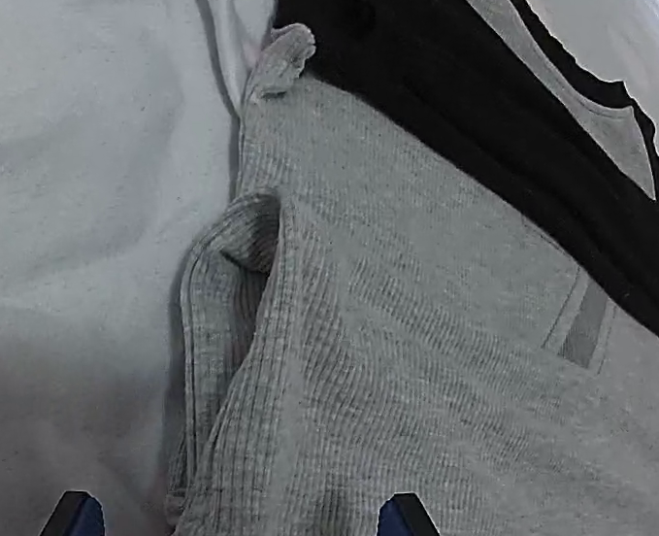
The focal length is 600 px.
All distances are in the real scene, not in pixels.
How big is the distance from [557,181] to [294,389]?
16.0 centimetres

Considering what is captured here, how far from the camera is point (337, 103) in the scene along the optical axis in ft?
0.632

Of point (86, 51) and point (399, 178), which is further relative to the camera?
point (399, 178)

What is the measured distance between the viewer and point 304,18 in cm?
19.3

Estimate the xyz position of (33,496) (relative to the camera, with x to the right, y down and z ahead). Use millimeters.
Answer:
(-64, 49, 112)

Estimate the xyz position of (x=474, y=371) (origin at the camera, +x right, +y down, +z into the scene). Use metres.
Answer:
(0.047, 0.032, 0.188)

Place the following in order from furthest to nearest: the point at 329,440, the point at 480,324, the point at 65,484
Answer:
the point at 480,324 → the point at 329,440 → the point at 65,484

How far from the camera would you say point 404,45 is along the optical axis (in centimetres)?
21.1

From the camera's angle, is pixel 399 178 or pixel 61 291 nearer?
pixel 61 291

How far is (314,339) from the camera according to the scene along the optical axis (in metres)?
0.151

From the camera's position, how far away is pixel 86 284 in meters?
0.133

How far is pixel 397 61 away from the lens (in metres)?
0.208

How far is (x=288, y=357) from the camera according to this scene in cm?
14.1

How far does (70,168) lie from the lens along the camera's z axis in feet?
0.461

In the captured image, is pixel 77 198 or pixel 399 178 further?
pixel 399 178

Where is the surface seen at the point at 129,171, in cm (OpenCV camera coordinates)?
(-5.1, -2.6, 14.7)

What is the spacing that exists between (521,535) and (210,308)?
0.129m

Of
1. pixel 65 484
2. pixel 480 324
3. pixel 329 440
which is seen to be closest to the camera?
pixel 65 484

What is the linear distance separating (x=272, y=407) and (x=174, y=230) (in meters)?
0.052

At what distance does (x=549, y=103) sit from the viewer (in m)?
0.254

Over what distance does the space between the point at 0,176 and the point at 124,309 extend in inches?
1.86

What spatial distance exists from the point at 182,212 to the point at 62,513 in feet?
0.277

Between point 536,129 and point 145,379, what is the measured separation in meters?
0.193
